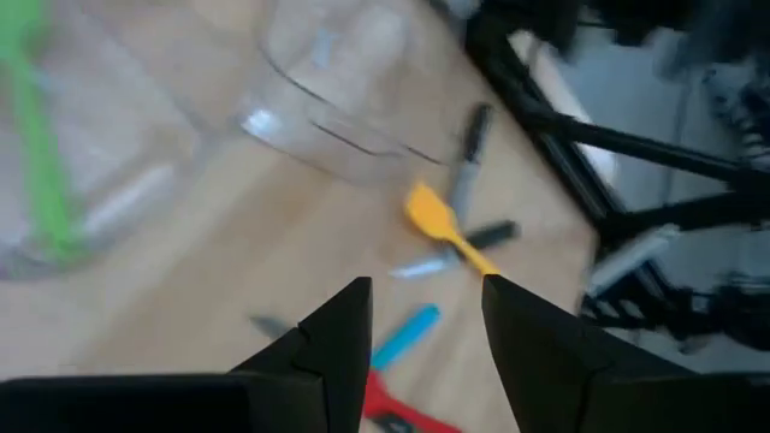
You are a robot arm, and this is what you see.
Measured from the fingertips, the green spatula at (36, 138) is 27.0 cm away.
